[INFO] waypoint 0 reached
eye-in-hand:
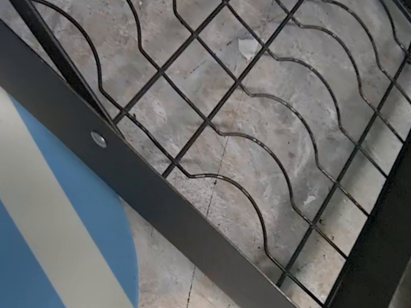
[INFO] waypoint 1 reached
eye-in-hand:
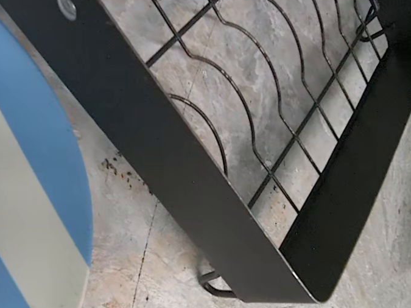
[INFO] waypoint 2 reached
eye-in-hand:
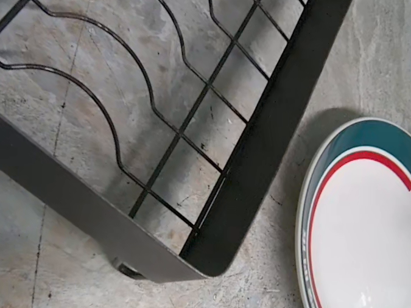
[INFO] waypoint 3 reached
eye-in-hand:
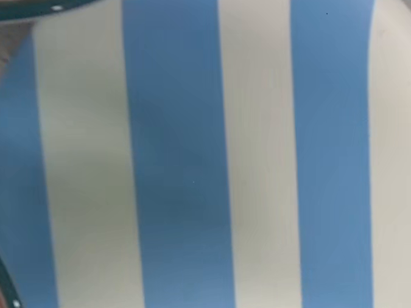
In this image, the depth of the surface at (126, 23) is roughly 148 mm.
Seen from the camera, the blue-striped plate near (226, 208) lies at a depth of 155 mm.
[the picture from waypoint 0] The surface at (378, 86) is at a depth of 345 mm.
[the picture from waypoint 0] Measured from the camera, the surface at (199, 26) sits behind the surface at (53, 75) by 100 mm.
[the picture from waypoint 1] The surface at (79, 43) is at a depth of 159 mm.
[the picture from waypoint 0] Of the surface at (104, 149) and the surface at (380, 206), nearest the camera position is the surface at (104, 149).
